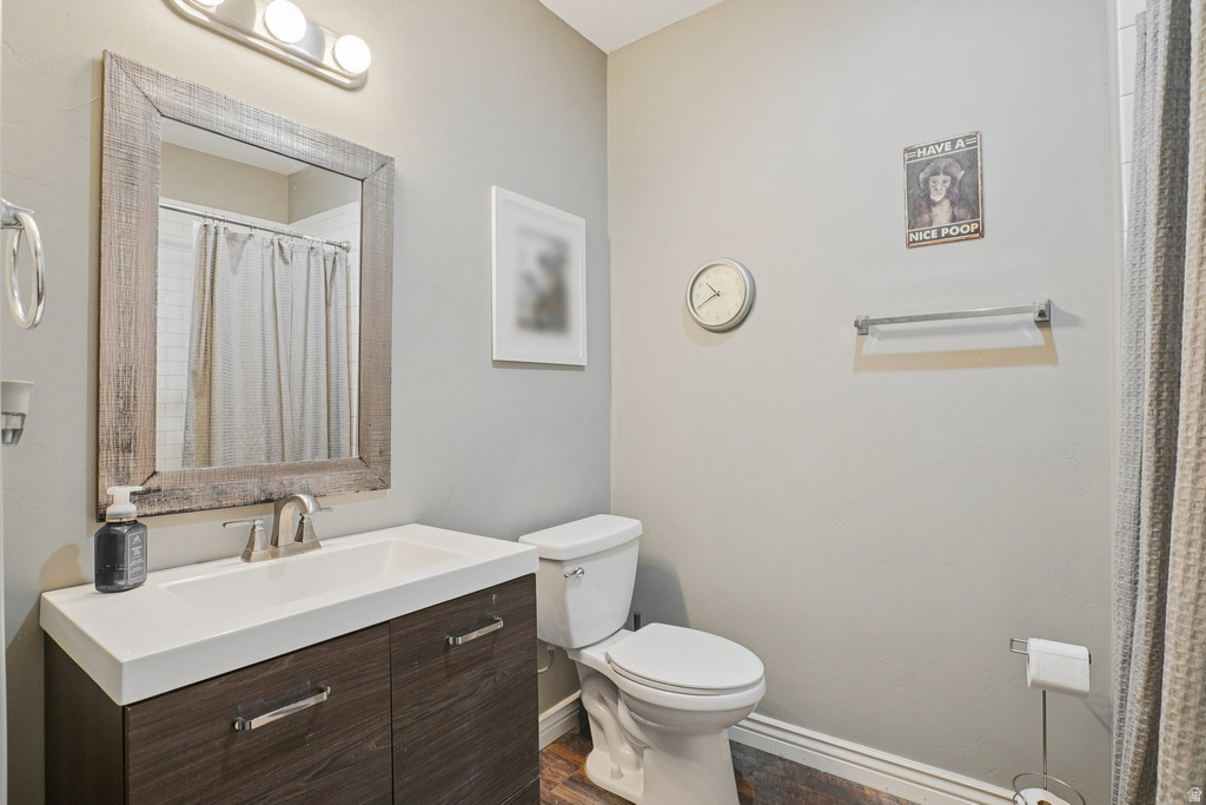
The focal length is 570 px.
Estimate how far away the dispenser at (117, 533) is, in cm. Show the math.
Edges: (120, 485), (120, 592)
True span: about 19.7 cm
Apparent span = 592 - 485 = 107 px
Distance = focal length * true span / apparent span = 570 * 19.7 / 107 = 104.9 cm
